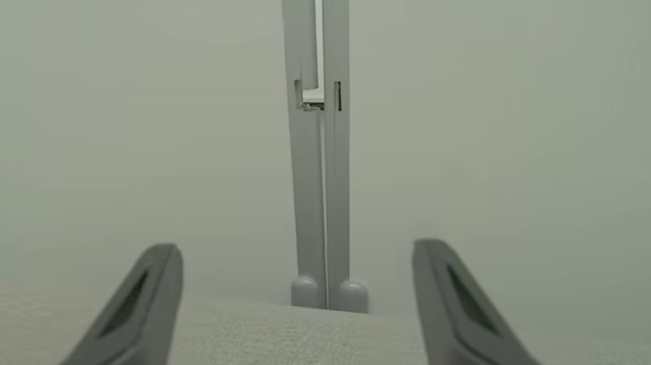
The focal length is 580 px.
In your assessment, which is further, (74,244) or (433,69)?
(74,244)

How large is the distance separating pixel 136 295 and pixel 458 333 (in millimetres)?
53

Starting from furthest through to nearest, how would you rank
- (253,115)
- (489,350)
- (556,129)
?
(253,115) > (556,129) > (489,350)

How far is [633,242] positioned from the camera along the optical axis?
0.660 metres

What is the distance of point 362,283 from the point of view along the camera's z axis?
0.764 m

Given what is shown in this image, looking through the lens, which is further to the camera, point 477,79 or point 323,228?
point 323,228

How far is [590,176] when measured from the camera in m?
0.650

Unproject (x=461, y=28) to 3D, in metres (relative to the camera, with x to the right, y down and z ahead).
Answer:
(0.144, -0.163, 0.637)

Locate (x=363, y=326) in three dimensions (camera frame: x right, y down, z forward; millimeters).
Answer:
(30, 113, 448)

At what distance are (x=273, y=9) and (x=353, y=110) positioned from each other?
0.491 feet

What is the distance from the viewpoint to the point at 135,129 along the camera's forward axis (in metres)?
0.770

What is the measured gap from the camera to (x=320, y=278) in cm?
77.9

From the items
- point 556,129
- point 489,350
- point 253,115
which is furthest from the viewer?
point 253,115

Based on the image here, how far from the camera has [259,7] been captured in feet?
2.239

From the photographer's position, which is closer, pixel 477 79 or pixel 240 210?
pixel 477 79

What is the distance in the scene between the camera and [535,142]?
0.653 m

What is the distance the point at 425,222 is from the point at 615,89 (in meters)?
0.244

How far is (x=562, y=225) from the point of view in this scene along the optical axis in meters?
0.674

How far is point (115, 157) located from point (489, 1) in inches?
20.25

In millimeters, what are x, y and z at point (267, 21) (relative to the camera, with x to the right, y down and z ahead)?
(-68, -188, 685)

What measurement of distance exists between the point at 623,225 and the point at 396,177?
25.1cm

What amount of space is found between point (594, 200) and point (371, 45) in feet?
0.978

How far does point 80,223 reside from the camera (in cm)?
84.0
